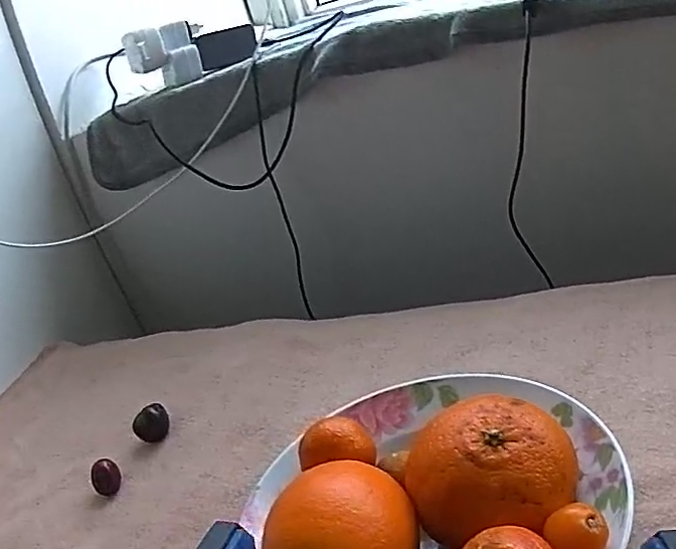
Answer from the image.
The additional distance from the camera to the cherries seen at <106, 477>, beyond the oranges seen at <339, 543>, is 0.174 m.
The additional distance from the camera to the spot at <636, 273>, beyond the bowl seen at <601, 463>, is 0.283 m.
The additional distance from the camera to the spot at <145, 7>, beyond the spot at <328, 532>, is 0.621 m.
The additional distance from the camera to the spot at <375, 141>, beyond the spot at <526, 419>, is 0.315 m.
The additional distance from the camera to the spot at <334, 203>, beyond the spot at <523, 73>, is 0.112 m.
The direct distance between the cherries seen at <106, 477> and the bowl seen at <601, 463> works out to 0.312 m.
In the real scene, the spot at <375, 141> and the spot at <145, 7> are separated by 0.512 m, point to point.
